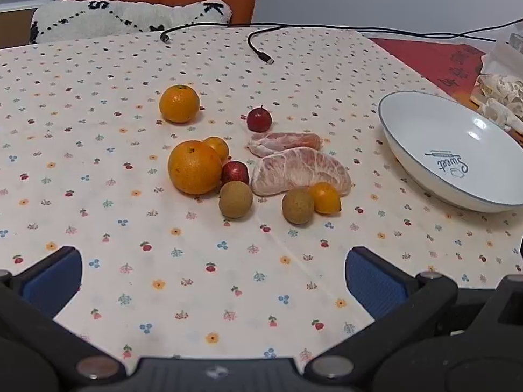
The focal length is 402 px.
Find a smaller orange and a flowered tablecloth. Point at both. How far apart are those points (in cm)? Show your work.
Smaller orange: at (180, 103), depth ≈ 38.0 cm
Flowered tablecloth: at (31, 146), depth ≈ 33.6 cm
Difference across the image ≈ 13.9 cm
Depth difference = 38.0 - 33.6 = 4.4 cm
Straight-line distance = sqrt(difference across the image^2 + depth difference^2) = sqrt(13.9^2 + 4.4^2) = 14.6 cm
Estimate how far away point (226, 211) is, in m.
0.292
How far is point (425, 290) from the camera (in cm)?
8.4
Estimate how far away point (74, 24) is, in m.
0.830
